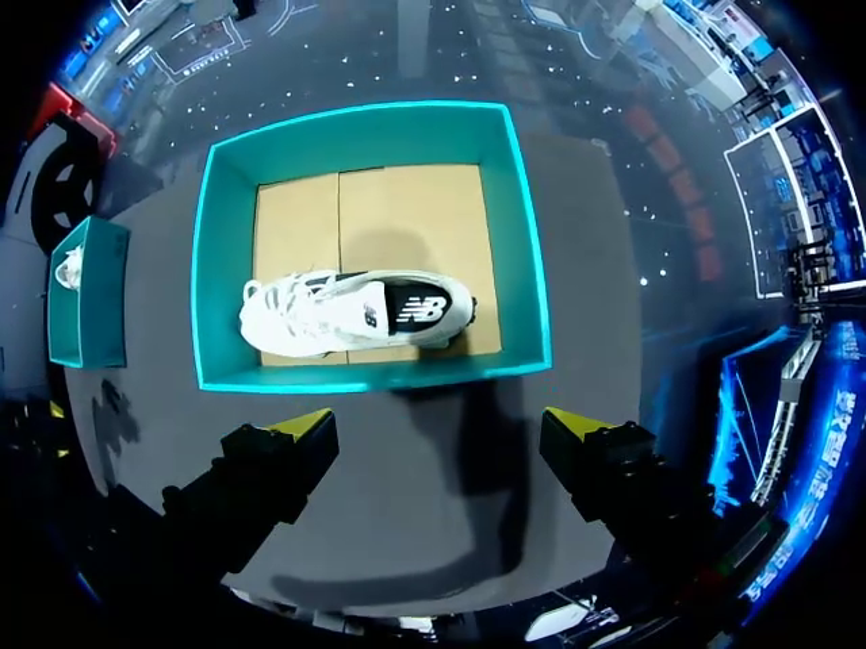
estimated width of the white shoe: 0.081 m.
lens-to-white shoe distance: 0.278 m.
